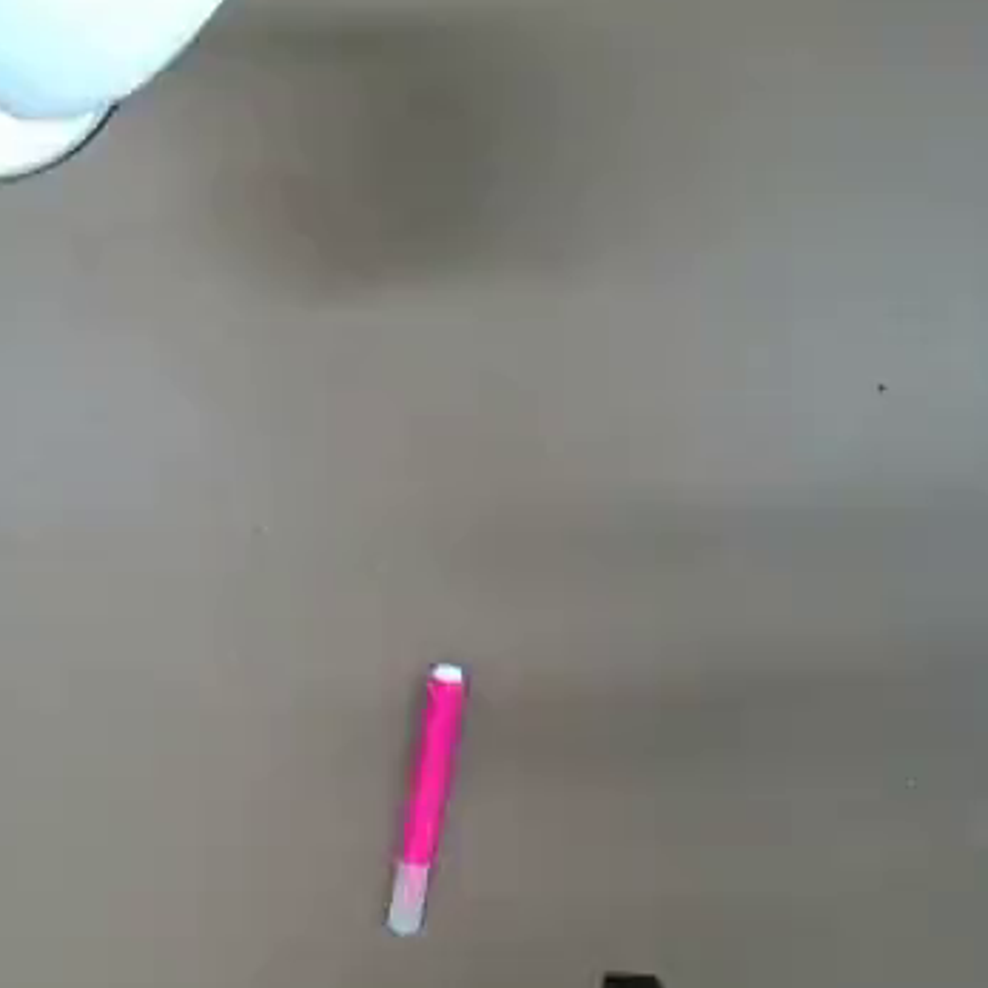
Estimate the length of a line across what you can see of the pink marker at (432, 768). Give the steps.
True span ≈ 13.6 cm
Edge pixels: (404, 936), (451, 663)
Apparent span = √((451 − 404)² + (936 − 663)²) = 277 px
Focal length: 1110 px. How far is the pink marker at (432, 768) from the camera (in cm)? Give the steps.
Distance from the camera = focal length × true span ÷ apparent span = 1110 × 13.6 ÷ 277 = 54.5 cm
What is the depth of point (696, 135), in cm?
49.7
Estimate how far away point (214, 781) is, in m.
0.537
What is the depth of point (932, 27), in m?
0.491
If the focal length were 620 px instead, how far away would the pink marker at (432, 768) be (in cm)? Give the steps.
Distance from the camera = focal length × true span ÷ apparent span = 620 × 13.6 ÷ 277 = 30.4 cm
